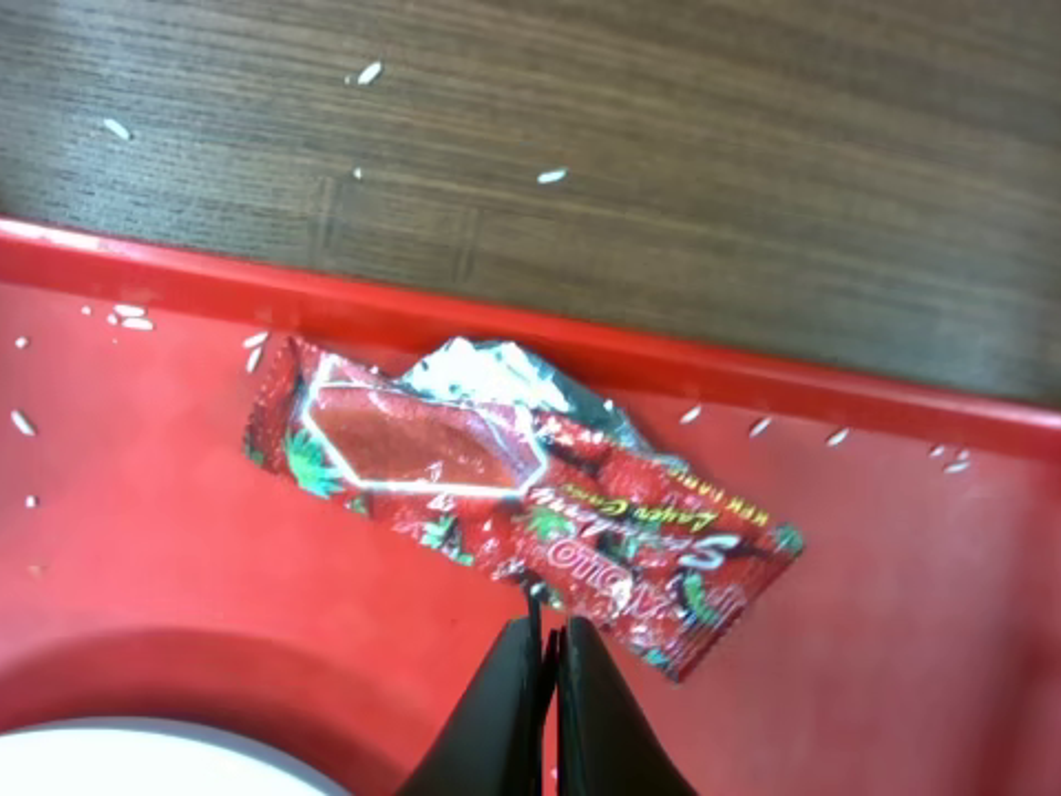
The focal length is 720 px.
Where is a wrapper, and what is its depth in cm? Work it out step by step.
Location: (489, 461)
Endpoints: (271, 347), (756, 594)
Span in the image = √((756 − 271)² + (594 − 347)²) = 544 px
Real span ≈ 14.4 cm
Depth = focal length × real span / span in the image = 720 × 14.4 / 544 = 19.1 cm
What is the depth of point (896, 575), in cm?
21.1
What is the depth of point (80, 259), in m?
0.159
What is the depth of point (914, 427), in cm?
20.2
